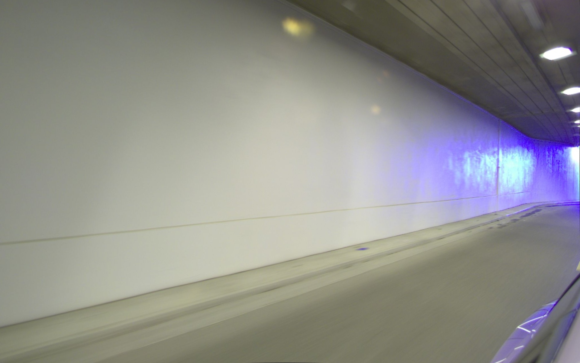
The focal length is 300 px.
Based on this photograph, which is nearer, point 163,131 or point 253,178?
point 163,131

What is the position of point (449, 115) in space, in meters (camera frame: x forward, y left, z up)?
(9.80, -5.35, 1.98)

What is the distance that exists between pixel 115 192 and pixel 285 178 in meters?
2.58

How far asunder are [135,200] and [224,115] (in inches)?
65.3

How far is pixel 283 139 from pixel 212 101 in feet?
4.59

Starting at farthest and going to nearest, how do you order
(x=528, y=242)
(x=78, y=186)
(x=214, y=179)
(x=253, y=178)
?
(x=528, y=242) > (x=253, y=178) > (x=214, y=179) > (x=78, y=186)

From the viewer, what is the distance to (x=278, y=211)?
5044 mm

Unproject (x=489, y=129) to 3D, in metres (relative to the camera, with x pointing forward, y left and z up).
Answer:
(12.88, -8.72, 2.02)

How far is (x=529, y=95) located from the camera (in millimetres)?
10675

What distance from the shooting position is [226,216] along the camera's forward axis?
4386 mm

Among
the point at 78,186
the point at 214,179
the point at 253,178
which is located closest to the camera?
the point at 78,186

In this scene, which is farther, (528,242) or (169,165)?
(528,242)

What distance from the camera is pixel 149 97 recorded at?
3.68 m

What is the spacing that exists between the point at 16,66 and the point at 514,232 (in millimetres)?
11160

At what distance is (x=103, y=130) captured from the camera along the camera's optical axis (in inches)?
133

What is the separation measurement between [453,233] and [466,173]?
11.9ft

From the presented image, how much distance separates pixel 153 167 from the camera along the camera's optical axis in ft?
12.1

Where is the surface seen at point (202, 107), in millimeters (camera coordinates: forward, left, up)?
(4130, 1152, 931)

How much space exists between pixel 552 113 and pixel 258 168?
51.6ft

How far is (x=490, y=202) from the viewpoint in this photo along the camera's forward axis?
13146 mm

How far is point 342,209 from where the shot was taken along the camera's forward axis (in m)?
6.12

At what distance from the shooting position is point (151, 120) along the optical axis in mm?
3698

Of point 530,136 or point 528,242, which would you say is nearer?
point 528,242
